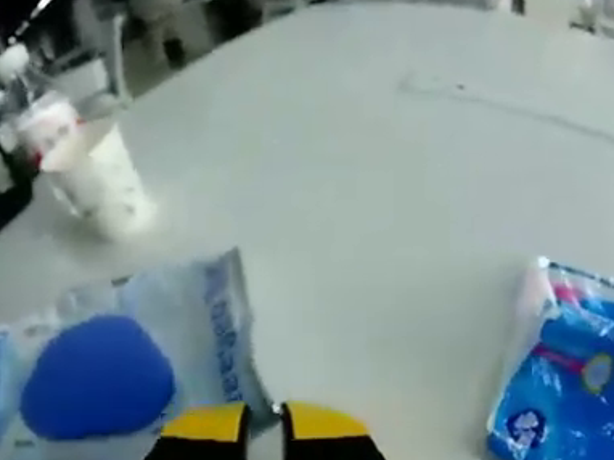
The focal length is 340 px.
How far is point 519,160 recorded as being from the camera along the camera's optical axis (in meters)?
0.217

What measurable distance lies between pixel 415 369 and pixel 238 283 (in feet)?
0.325

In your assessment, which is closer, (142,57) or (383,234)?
(383,234)

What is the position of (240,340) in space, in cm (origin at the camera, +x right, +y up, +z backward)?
(-3.0, -5.1, -15.1)

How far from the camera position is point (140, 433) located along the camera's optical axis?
0.122 m

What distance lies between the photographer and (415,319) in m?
0.151

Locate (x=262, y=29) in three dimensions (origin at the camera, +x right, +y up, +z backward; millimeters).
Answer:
(-88, 487, -722)

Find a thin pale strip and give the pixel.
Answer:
[532, 113]

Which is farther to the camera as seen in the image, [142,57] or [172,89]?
[142,57]

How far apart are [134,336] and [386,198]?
16.9cm

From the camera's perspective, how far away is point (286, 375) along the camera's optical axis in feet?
0.464

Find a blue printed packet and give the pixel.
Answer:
[600, 396]

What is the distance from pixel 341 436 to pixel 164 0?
14.527 feet

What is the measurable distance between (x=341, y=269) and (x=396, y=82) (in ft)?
0.831

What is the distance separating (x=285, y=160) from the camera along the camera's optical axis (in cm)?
26.4

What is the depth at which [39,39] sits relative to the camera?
2.877 metres

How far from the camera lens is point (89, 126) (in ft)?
0.731

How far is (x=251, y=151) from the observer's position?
0.934 ft

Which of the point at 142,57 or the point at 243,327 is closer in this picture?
the point at 243,327
